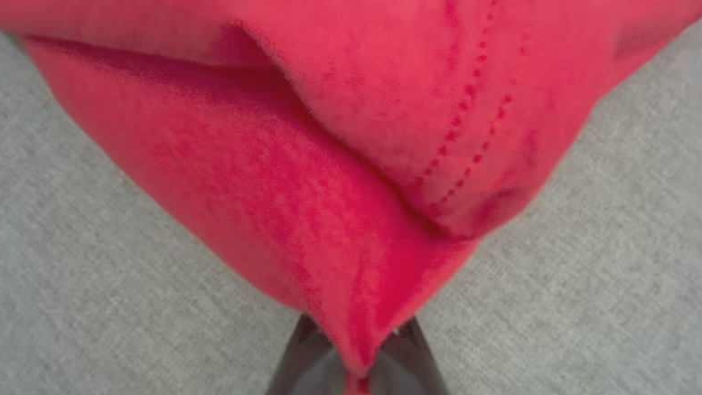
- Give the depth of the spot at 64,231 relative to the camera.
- 128 millimetres
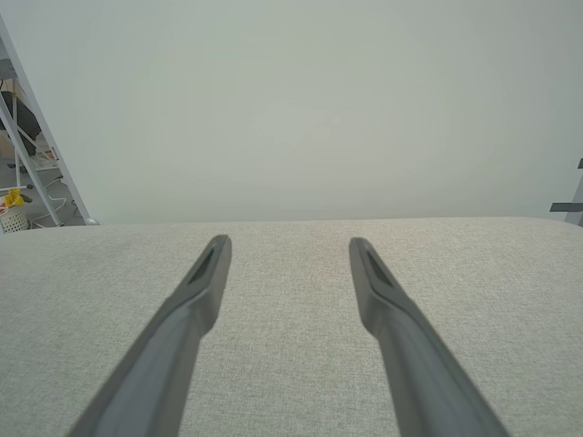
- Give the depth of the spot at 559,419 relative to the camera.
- 198 millimetres
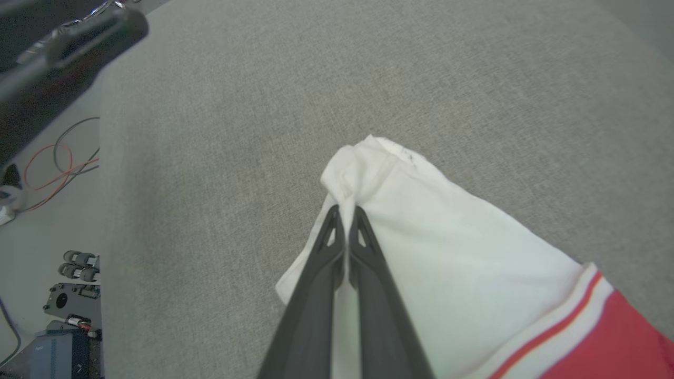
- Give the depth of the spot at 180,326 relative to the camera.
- 164 millimetres
